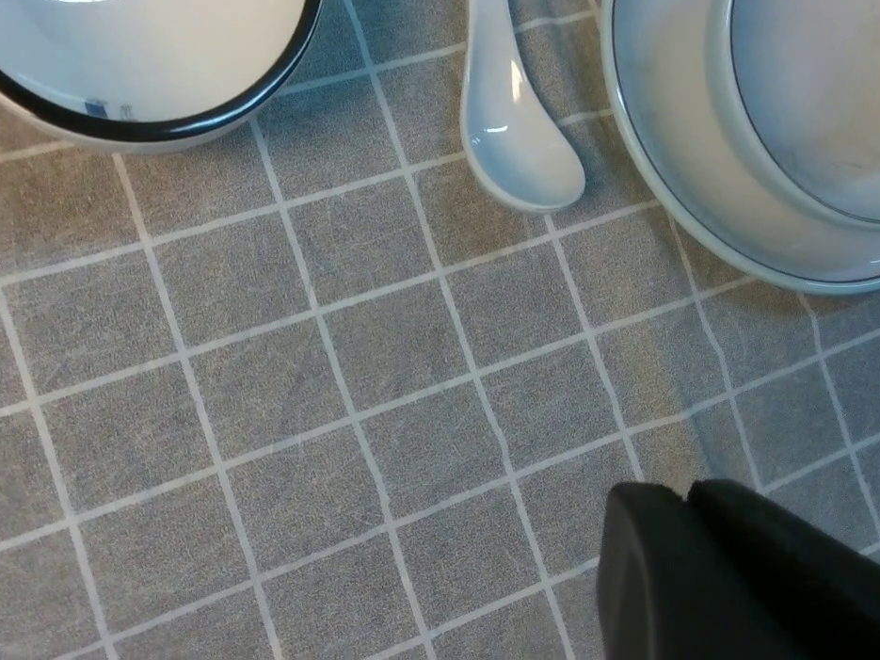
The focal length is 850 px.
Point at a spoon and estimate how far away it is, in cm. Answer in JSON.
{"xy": [525, 164], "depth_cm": 31.9}
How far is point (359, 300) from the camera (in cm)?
30.3
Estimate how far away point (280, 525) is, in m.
0.286
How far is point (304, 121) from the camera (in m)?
0.306
